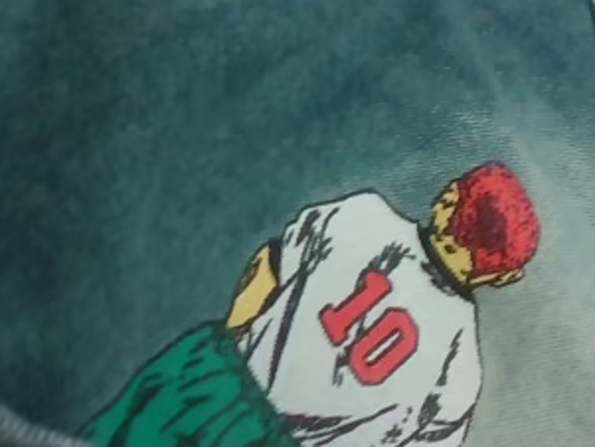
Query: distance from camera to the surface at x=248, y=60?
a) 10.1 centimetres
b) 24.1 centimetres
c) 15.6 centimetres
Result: b
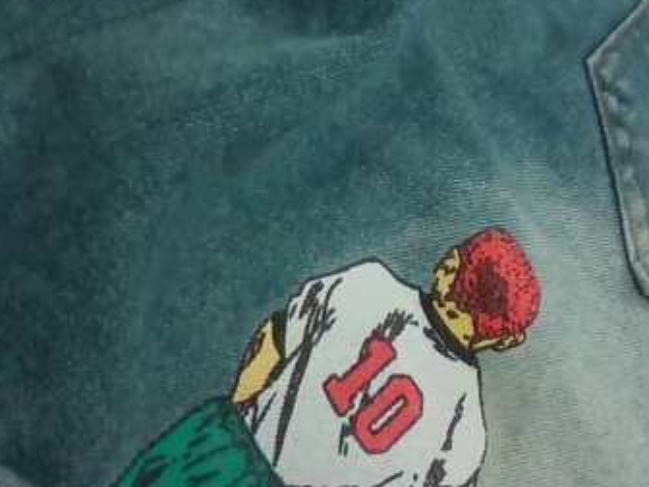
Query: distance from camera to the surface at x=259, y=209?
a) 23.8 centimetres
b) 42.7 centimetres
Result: a
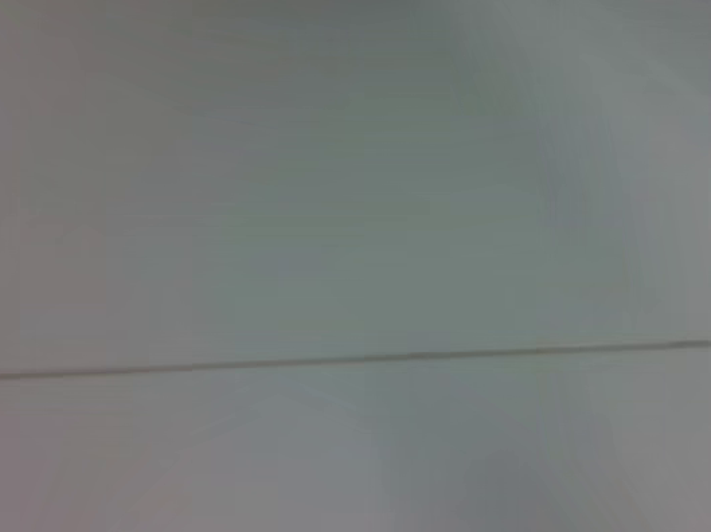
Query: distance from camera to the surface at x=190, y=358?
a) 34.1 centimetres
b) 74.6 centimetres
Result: a
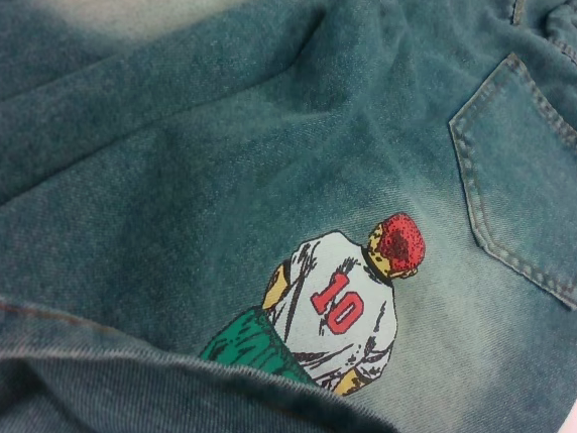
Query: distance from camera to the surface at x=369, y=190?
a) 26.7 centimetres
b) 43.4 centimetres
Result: a
